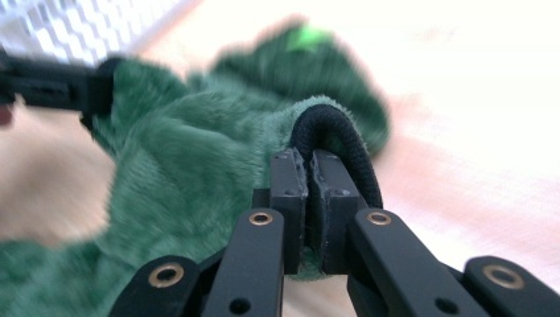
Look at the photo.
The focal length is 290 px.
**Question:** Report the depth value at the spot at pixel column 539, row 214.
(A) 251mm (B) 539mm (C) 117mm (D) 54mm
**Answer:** (C)

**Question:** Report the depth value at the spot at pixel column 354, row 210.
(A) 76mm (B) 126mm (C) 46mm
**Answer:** (A)

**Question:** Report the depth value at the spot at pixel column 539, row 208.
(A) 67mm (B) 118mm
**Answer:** (B)

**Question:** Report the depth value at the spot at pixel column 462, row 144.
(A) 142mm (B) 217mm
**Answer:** (A)

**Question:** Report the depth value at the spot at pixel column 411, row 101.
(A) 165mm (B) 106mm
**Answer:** (A)

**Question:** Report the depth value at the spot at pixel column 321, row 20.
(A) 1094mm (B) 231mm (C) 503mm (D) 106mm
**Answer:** (B)

